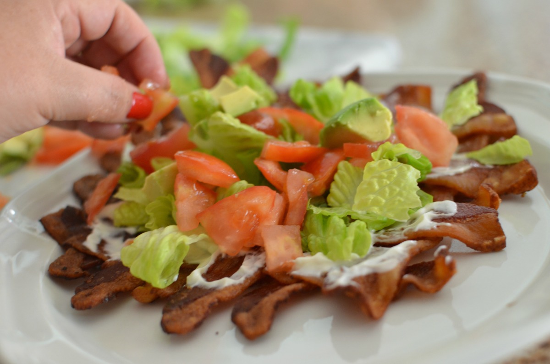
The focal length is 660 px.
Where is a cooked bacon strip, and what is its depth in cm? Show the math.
Position in the image: (457, 228)
Edge pixels: (377, 236), (501, 227)
Size in the image = sqrt((501 - 377)**2 + (236 - 227)**2) = 124 px
Physical size ~ 6.0 cm
Depth = focal length * physical size / size in the image = 660 * 6.0 / 124 = 31.9 cm
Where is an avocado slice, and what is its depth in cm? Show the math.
Position in the image: (358, 124)
Edge pixels: (320, 137), (391, 113)
Size in the image = sqrt((391 - 320)**2 + (137 - 113)**2) = 75 px
Physical size ~ 4.1 cm
Depth = focal length * physical size / size in the image = 660 * 4.1 / 75 = 36.1 cm
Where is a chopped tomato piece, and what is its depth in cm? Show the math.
Position in the image: (238, 218)
Edge pixels: (211, 237), (274, 191)
Size in the image = sqrt((274 - 211)**2 + (237 - 191)**2) = 78 px
Physical size ~ 4.0 cm
Depth = focal length * physical size / size in the image = 660 * 4.0 / 78 = 33.8 cm
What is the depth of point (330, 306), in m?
0.31
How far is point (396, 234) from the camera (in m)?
0.33
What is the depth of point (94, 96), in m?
0.36
